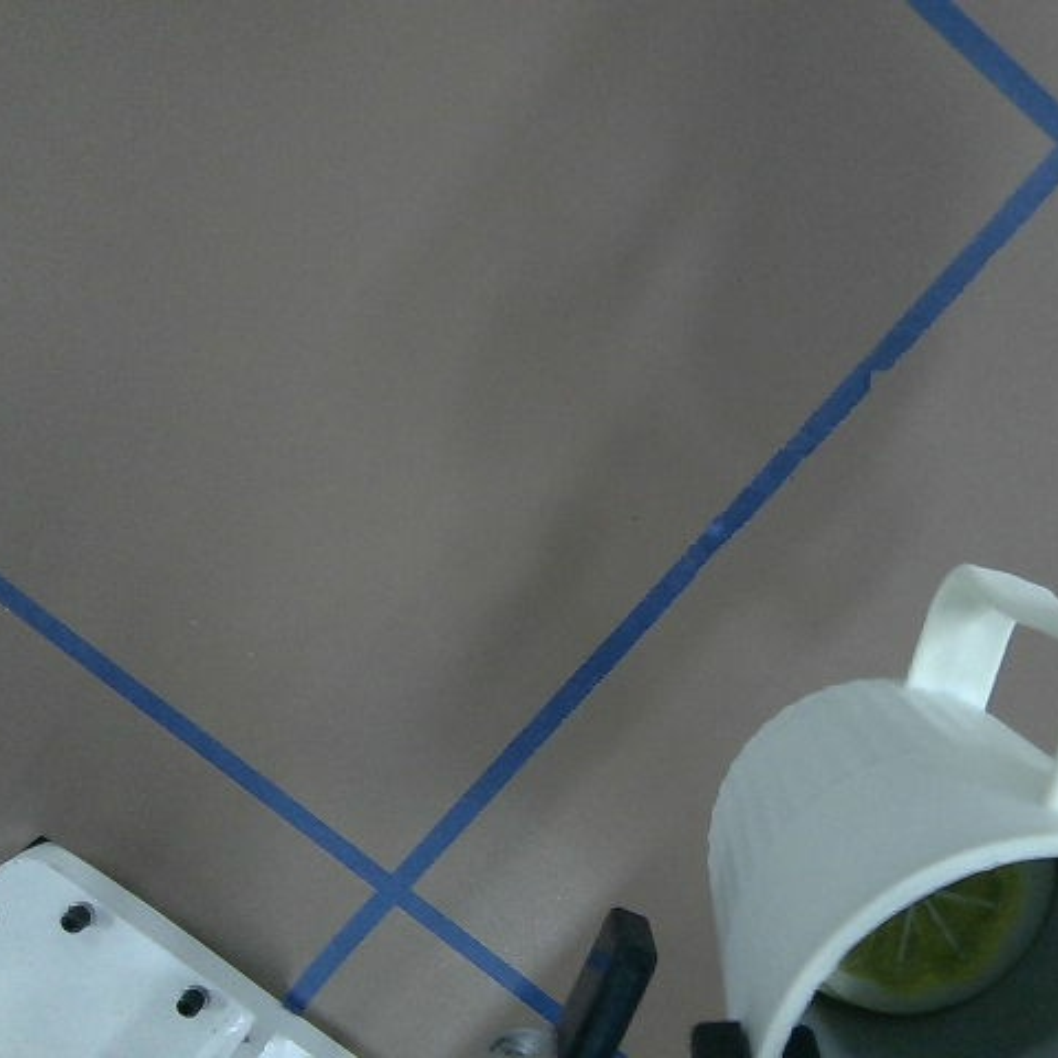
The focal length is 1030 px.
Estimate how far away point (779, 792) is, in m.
0.196
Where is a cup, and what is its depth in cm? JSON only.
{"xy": [884, 792], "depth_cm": 17.2}
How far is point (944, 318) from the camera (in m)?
0.365
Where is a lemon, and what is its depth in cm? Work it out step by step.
Pixel: (957, 937)
Opposite edges: (851, 1003), (1053, 885)
Apparent span = sqrt((1053 - 851)^2 + (1003 - 885)^2) = 234 px
True span ≈ 5.0 cm
Depth = focal length * true span / apparent span = 1030 * 5.0 / 234 = 22.0 cm
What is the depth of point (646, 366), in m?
0.375
